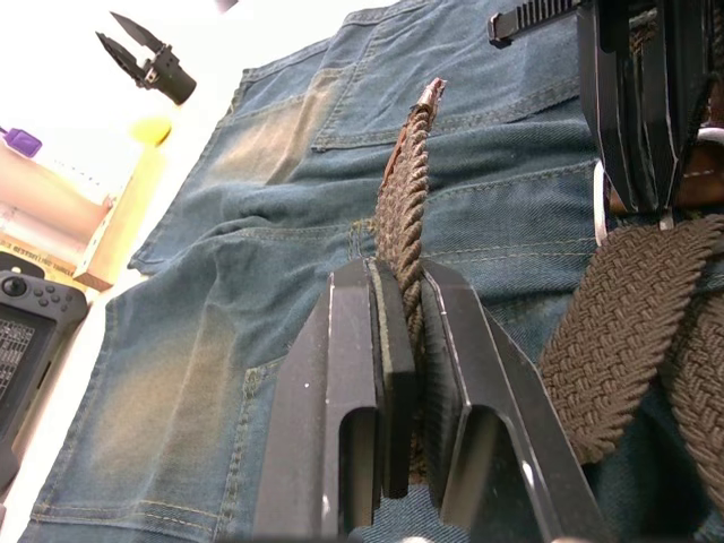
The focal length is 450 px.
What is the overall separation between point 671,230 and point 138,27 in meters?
0.779

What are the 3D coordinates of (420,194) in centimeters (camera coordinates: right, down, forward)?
(1.2, -1.5, 9.1)

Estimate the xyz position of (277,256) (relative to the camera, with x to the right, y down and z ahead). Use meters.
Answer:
(-0.058, -0.009, 0.313)

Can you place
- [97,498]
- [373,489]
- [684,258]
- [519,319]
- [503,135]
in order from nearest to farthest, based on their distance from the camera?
[373,489] → [684,258] → [519,319] → [503,135] → [97,498]

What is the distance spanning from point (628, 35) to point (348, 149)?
22.0cm

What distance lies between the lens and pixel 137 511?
272mm

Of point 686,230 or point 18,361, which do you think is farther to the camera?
point 18,361

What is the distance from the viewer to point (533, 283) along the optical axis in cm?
18.6

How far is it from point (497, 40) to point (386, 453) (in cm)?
17.7

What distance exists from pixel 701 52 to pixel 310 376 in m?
0.136

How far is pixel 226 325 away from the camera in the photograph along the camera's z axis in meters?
0.315

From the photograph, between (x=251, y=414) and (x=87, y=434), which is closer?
(x=251, y=414)

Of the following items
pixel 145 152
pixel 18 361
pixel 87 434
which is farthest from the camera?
pixel 145 152

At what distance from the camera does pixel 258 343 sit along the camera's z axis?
287mm

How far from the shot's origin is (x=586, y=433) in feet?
0.320

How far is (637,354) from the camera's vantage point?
10.5cm

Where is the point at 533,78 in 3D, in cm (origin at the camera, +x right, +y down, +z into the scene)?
(9.9, -10.8, 24.8)

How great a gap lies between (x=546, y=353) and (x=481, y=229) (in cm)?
10.6

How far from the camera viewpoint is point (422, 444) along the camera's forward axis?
7.3 cm

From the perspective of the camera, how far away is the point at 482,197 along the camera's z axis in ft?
0.745

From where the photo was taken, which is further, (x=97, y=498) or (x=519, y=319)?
(x=97, y=498)

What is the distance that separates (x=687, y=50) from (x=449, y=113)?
17.2 centimetres

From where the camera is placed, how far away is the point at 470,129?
0.248 meters
